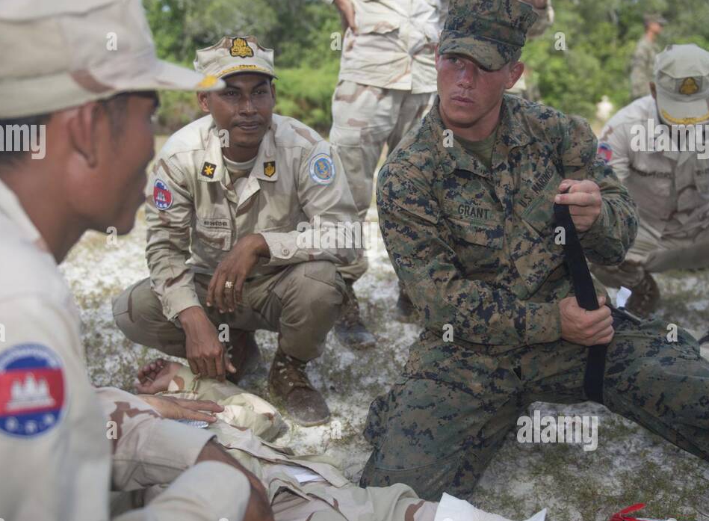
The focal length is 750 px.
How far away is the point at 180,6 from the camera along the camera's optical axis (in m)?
21.2

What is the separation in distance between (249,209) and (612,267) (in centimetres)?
211

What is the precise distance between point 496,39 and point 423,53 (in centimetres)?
174

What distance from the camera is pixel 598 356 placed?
9.10 feet

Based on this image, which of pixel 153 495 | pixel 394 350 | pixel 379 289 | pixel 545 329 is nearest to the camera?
pixel 153 495

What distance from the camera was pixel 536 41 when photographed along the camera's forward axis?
2048cm

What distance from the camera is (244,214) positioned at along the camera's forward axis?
343cm

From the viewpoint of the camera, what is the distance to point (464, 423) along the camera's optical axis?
2691mm

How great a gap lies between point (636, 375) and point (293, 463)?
51.0 inches

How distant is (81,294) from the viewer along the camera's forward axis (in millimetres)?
4642

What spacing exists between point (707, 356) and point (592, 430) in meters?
0.56

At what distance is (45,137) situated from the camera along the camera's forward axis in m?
1.35

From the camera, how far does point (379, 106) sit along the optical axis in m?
4.30

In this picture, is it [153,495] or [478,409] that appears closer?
[153,495]

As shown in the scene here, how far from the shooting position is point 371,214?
6465 mm

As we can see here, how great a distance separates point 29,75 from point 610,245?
217 centimetres

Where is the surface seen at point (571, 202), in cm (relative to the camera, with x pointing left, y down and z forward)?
(-75, -20, 261)

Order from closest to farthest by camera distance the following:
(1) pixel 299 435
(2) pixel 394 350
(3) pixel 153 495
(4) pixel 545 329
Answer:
(3) pixel 153 495
(4) pixel 545 329
(1) pixel 299 435
(2) pixel 394 350

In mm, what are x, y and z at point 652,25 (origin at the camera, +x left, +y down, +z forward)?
(-5249, -4131, 13440)

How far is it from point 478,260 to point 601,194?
1.65 ft

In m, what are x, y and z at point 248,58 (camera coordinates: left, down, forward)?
(0.44, -0.84, 3.15)

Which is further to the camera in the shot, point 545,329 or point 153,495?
point 545,329

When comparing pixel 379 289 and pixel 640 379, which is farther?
pixel 379 289
